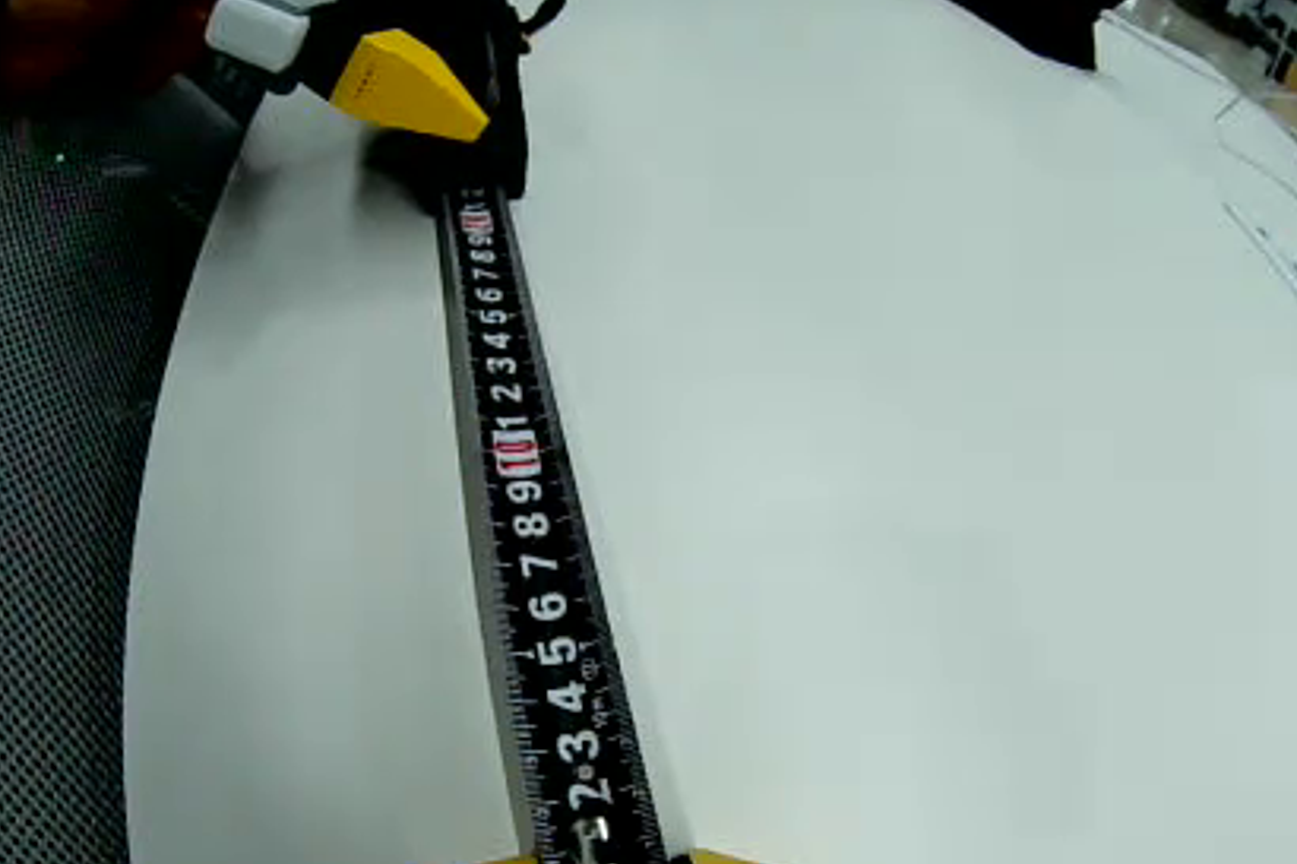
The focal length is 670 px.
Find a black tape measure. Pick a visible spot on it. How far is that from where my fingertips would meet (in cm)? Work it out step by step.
Where the fingertips would meet: at (634, 828), depth ≈ 12.5 cm
Black tape measure: at (561, 701), depth ≈ 12.8 cm
Ahead = object depth - fingertip depth = 12.8 - 12.5 = 0.3 cm
Right of the fingertips ≈ -1.4 cm
Down from the fingertips ≈ -2.7 cm
Straight-line distance = √(ahead² + right² + down²) = √(0.3² + (-1.4)² + (-2.7)²) = 3.1 cm
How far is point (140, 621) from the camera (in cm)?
14.8
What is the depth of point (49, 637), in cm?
14.1
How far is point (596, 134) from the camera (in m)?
0.240
